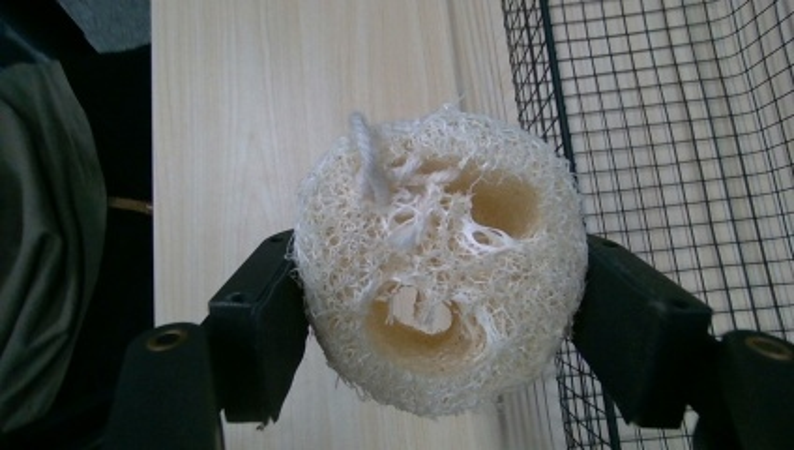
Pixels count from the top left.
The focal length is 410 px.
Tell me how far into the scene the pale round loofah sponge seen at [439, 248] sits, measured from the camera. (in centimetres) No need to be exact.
approximately 8cm
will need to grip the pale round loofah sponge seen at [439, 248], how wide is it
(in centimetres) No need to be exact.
approximately 6cm
